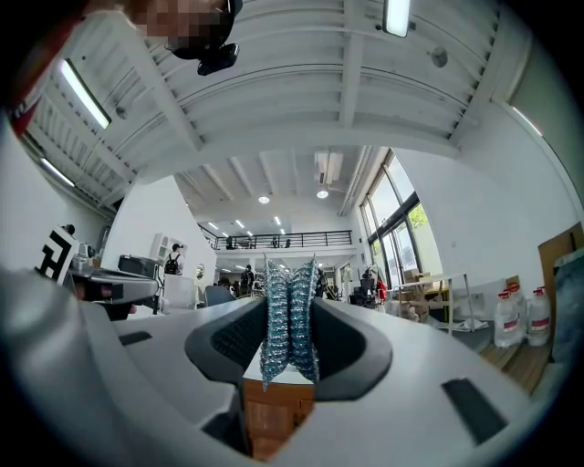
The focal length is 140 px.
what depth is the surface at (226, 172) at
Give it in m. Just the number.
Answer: 6.14
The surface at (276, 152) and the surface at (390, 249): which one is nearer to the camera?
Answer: surface at (390, 249)
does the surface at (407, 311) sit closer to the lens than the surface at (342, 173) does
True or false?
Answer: True.
